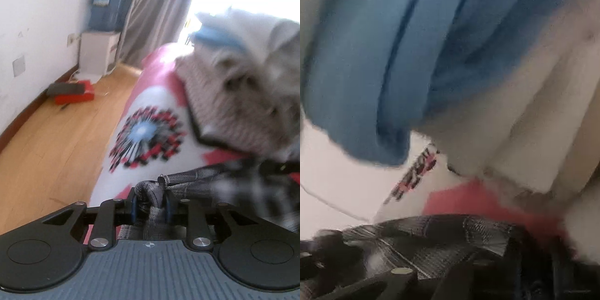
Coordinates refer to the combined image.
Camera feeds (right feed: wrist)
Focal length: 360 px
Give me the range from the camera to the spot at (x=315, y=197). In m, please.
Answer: Around 0.952 metres.
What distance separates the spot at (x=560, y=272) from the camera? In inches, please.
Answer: Somewhere near 3.6 inches.
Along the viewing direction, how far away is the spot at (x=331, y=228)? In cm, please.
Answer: 99.2 centimetres, roughly.
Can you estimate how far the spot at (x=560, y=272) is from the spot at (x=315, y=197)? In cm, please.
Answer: It comes to 95.4 centimetres.
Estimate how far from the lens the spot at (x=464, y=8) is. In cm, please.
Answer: 6.5 centimetres or so.
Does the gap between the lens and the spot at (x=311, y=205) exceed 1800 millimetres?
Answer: Nope
